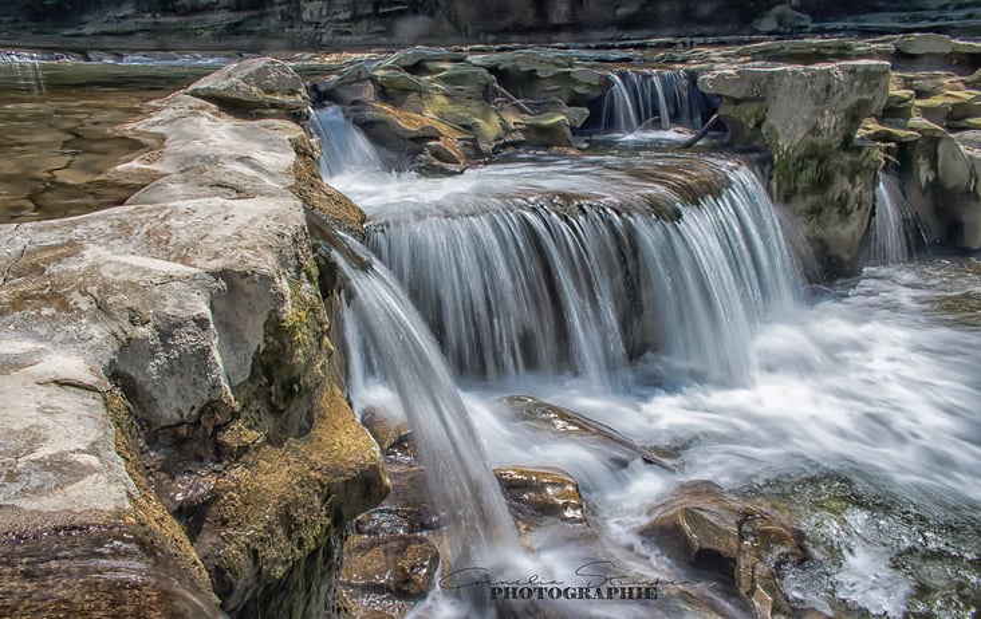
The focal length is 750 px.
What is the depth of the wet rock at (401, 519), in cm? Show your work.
Opposite edges: (353, 523), (438, 519)
True span ≈ 38.7 cm
Span in pixels = √((438 - 353)² + (523 - 519)²) = 85 px
Depth = focal length · true span / span in pixels = 750 · 38.7 / 85 = 341.5 cm
